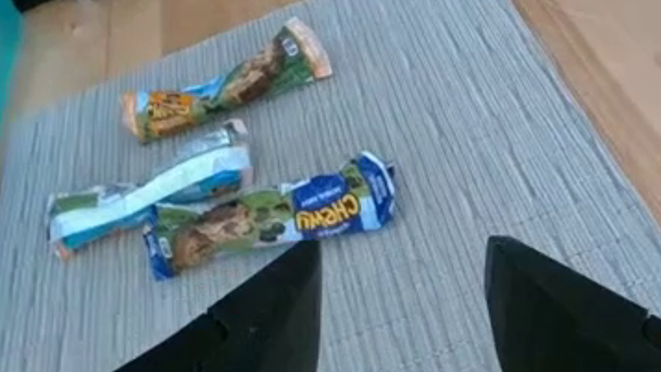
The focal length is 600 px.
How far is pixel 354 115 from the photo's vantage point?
0.351 meters

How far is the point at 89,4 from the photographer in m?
0.520

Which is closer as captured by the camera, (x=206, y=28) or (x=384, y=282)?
(x=384, y=282)

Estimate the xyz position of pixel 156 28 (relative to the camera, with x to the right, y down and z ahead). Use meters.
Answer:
(-0.137, -0.124, 0.468)

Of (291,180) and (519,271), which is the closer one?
(519,271)

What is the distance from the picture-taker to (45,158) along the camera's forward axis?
417mm

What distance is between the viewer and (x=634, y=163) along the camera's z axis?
0.285 meters

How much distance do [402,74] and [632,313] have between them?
29.7cm

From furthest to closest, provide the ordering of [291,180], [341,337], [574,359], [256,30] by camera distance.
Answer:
1. [256,30]
2. [291,180]
3. [341,337]
4. [574,359]

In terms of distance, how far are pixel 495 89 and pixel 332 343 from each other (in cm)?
16.5

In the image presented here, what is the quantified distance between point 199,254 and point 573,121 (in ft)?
0.672

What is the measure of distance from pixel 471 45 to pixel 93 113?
267 millimetres

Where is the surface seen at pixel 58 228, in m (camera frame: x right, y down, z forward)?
(-0.158, 0.024, 0.348)

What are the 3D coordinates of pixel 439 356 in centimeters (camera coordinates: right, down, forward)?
(4.7, 7.3, 26.1)

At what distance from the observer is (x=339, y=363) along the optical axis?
10.71 inches

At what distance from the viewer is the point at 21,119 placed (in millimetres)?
453

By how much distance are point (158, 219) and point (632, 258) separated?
22.9 cm

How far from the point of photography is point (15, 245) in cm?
37.8

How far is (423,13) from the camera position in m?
0.384

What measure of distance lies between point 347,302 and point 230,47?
0.222m

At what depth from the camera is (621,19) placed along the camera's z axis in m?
0.337

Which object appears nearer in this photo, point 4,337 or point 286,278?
point 286,278

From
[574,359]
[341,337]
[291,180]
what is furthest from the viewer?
[291,180]
